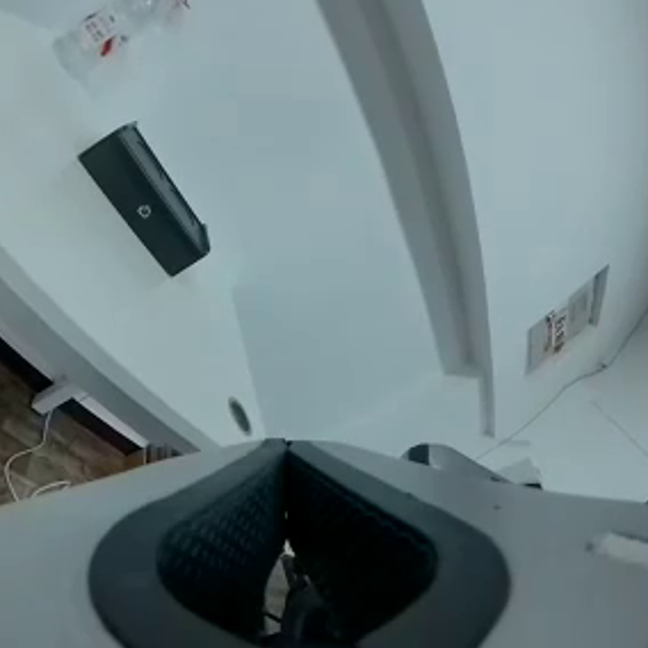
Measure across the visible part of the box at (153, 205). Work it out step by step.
Real span ≈ 22.9 cm
Edges: (103, 139), (195, 261)
Span in the image = √((195 − 103)² + (261 − 139)²) = 153 px
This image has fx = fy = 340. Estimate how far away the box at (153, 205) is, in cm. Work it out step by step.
Depth = focal length × real span ÷ span in the image = 340 × 22.9 ÷ 153 = 50.9 cm
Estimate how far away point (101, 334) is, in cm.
29.5
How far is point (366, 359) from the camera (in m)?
1.248
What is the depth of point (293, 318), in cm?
106.2
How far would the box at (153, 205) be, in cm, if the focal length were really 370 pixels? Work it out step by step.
Depth = focal length × real span ÷ span in the image = 370 × 22.9 ÷ 153 = 55.4 cm
